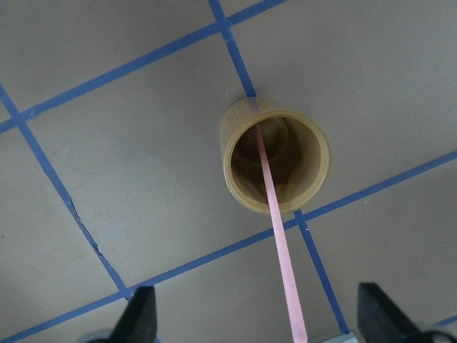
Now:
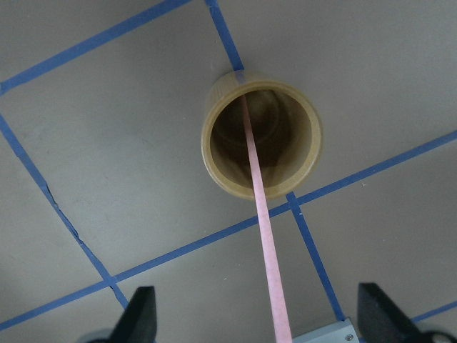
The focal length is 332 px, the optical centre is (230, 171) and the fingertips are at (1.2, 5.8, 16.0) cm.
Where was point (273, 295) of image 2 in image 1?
[289, 298]
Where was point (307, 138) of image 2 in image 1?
[316, 160]
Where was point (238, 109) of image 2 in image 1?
[252, 133]
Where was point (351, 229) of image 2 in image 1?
[355, 244]
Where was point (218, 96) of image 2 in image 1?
[238, 122]
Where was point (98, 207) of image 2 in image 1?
[117, 221]
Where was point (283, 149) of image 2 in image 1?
[293, 169]
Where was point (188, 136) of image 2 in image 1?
[203, 155]
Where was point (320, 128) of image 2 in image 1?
[328, 150]
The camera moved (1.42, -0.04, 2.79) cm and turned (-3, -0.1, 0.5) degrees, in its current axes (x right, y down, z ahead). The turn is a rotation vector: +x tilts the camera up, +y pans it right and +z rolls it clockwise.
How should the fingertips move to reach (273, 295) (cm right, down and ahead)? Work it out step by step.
Match in image 1: (289, 298)
Lens distortion: small
Without the rotation = (289, 298) rotated by (3, 0.1, -0.5) degrees = (290, 278)
Shift in x = 290 - 273 = 17 px
Pixels from centre = 290 - 230 = 60 px
Depth = (focal length * move right - pixels from centre * move ahead) / shift = (332 * 1.42 - 60 * 2.79) / 17 = (471.44 - 167.4) / 17 = 304.04 / 17 = 17.9 cm
Right of the camera = (x - centre x) * depth / focal length = (273 - 230) * 17.9 / 332 = 2.3 cm
Down from the camera = (y - centre y) * depth / focal length = (295 - 171) * 17.9 / 332 = 6.7 cm
From the fingertips = (right, down, depth) - fingertips = (2.3, 6.7, 17.9) - (1.2, 5.8, 16.0) = (1.1, 0.9, 1.9) cm
If I closed now, would that point be between the fingertips? no
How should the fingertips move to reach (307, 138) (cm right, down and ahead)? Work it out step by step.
Match in image 1: (316, 160)
Lens distortion: small
Without the rotation = (316, 160) rotated by (3, 0.1, -0.5) degrees = (317, 142)
Shift in x = 317 - 307 = 10 px
Pixels from centre = 317 - 230 = 87 px
Depth = (focal length * move right - pixels from centre * move ahead) / shift = (332 * 1.42 - 87 * 2.79) / 10 = (471.44 - 242.73) / 10 = 228.71 / 10 = 22.9 cm
Right of the camera = (x - centre x) * depth / focal length = (307 - 230) * 22.9 / 332 = 5.3 cm
Down from the camera = (y - centre y) * depth / focal length = (138 - 171) * 22.9 / 332 = -2.3 cm
From the fingertips = (right, down, depth) - fingertips = (5.3, -2.3, 22.9) - (1.2, 5.8, 16.0) = (4.1, -8.1, 6.9) cm
If I closed now, would that point be between the fingertips? no
